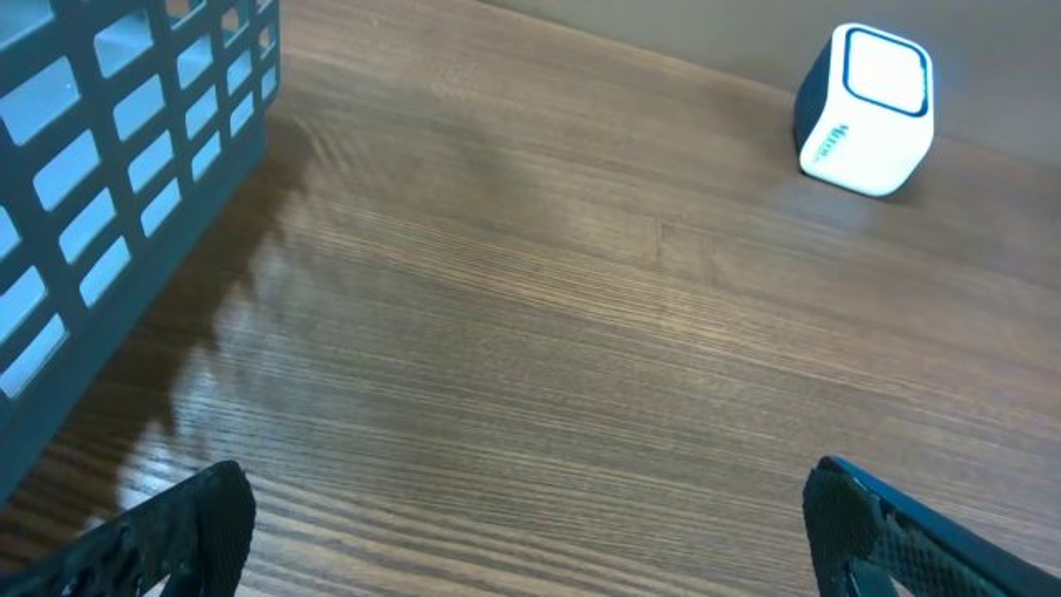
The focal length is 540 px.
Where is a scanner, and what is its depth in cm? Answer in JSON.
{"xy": [864, 113], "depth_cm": 41.5}
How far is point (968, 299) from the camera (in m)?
0.39
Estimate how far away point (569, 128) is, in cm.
41.8
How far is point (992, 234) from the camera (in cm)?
45.4
